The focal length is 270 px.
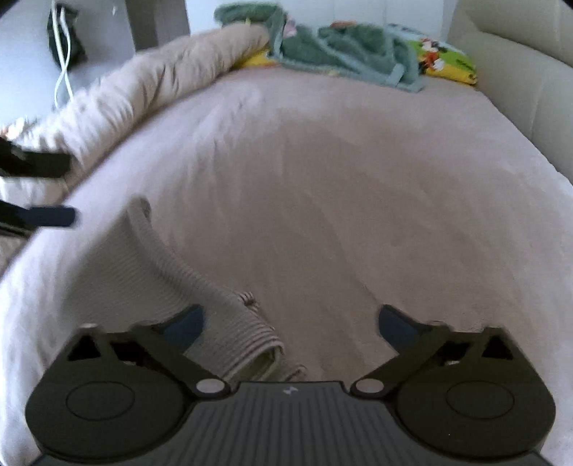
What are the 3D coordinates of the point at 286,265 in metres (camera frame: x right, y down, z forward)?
(0.000, 0.033, 0.276)

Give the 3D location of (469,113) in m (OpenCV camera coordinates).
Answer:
(0.479, -0.324, 0.547)

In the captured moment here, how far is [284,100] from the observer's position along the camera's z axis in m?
0.581

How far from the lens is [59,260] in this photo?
1.006 feet

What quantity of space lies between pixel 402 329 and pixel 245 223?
9.82 inches

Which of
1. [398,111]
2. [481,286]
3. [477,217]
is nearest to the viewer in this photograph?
[481,286]

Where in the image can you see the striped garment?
[199, 288]

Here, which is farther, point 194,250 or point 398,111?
point 398,111

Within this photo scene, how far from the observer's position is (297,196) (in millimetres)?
346

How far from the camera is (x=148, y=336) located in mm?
76

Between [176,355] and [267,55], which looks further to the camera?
[267,55]

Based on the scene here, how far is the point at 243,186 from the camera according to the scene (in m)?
0.371

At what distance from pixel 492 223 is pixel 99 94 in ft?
2.746

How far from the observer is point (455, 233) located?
28.3 cm

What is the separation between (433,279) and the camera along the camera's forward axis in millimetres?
246

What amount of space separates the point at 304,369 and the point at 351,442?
179mm

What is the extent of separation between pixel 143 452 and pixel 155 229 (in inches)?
13.31

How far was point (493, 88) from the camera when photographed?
65.7 cm
